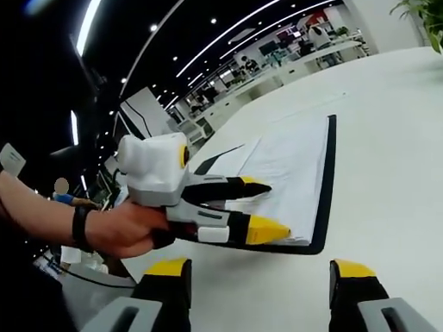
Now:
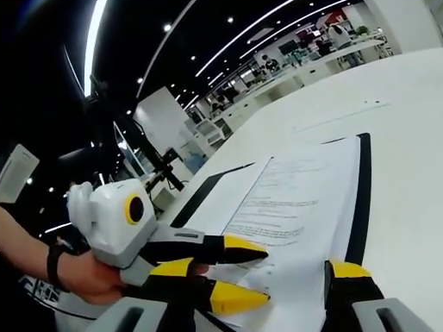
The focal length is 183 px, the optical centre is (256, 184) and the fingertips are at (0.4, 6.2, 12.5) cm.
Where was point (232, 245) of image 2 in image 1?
[249, 181]
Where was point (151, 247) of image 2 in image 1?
[189, 189]
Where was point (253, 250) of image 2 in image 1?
[263, 185]
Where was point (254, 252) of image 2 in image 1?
[264, 186]
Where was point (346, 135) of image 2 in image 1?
[317, 120]
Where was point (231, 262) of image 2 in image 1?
[247, 196]
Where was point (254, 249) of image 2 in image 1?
[264, 184]
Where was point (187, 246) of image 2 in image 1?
[216, 185]
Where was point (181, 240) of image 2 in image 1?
[210, 181]
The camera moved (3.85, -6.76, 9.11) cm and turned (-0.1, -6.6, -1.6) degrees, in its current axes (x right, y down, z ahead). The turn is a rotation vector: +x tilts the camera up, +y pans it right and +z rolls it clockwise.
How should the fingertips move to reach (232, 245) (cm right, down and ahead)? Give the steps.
In image 1: (249, 181)
Lens distortion: small
With the camera's turn undone = (249, 181) rotated by (0.1, 6.6, 1.6) degrees = (270, 181)
Shift in y = 181 - 245 = -64 px
Pixels from centre = 181 - 184 = -3 px
Depth = (focal length · move down - pixels from centre · move ahead) / shift = (183 · (-6.76) - (-3) · 9.11) / (-64) = (-1237.08 - (-27.33)) / (-64) = -1209.75 / (-64) = 18.9 cm
Right of the camera ≈ -2.6 cm
Down from the camera ≈ 6.6 cm
From the fingertips = (right, down, depth) - fingertips = (-2.6, 6.6, 18.9) - (0.4, 6.2, 12.5) = (-3.0, 0.4, 6.4) cm
If I closed now, would that point be between the fingertips? no
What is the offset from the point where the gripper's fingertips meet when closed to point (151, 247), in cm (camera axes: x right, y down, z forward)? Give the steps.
In image 1: (189, 189)
Lens distortion: too large to triangulate
Depth ≈ 16.0 cm
Right of the camera ≈ -11.0 cm
Down from the camera ≈ 6.5 cm
From the fingertips = (right, down, depth) - fingertips = (-11.0, 6.5, 16.0) - (0.4, 6.2, 12.5) = (-11.4, 0.3, 3.5) cm
If I closed now, would that point be between the fingertips? no
